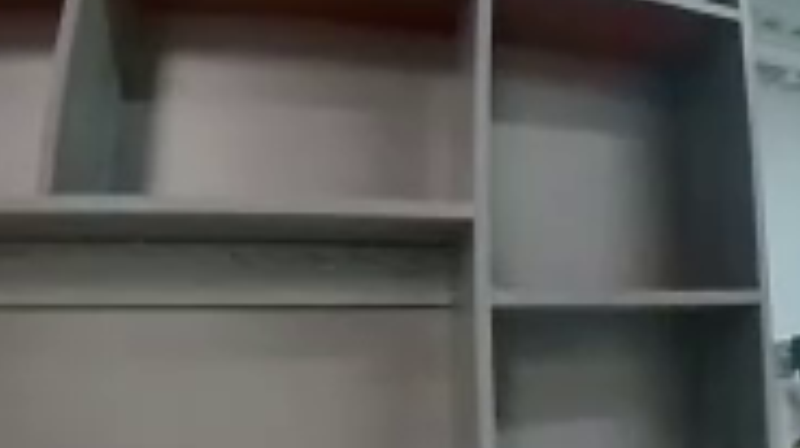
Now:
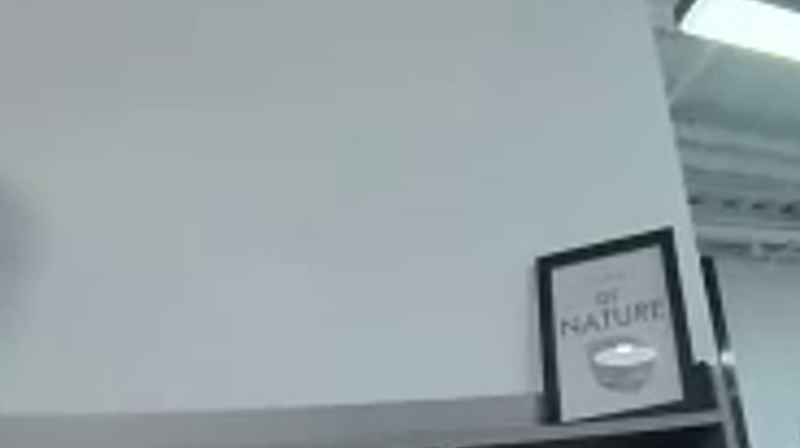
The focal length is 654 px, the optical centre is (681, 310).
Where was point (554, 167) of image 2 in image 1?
out of view
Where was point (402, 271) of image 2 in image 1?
out of view
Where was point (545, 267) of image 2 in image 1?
out of view
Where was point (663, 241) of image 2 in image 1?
out of view
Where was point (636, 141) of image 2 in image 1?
out of view
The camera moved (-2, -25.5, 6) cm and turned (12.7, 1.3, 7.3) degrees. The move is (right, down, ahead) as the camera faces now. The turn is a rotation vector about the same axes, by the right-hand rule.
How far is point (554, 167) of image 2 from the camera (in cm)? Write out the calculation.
In image 1: out of view, so can't triangulate
Depth by eye ~ 77.7 cm
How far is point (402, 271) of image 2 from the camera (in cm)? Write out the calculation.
In image 1: out of view, so can't triangulate
Depth by eye ~ 64.7 cm
